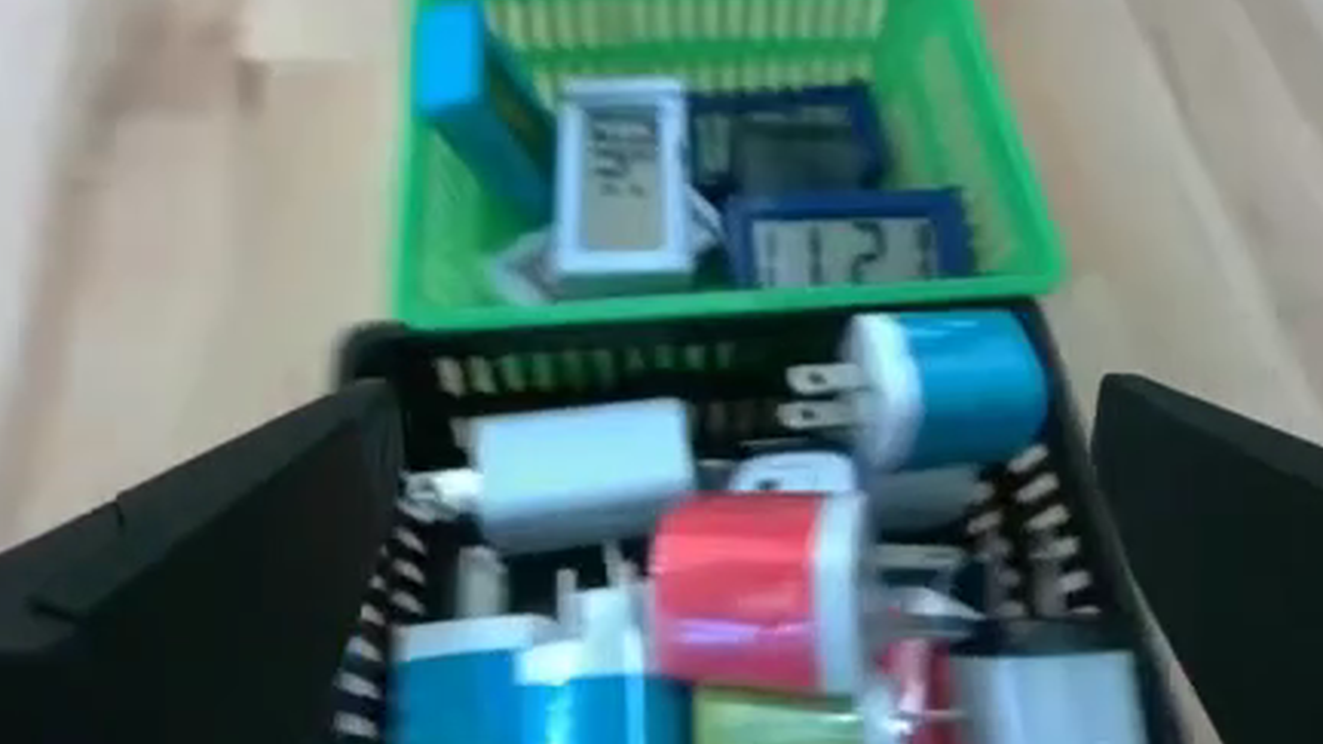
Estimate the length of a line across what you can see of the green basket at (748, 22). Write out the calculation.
Real size ≈ 15.0 cm
Edge pixels: (403, 149), (1015, 127)
Apparent size = √((1015 - 403)² + (149 - 127)²) = 612 px
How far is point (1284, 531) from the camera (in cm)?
7.8
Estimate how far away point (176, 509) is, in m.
0.074
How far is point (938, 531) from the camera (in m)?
0.235
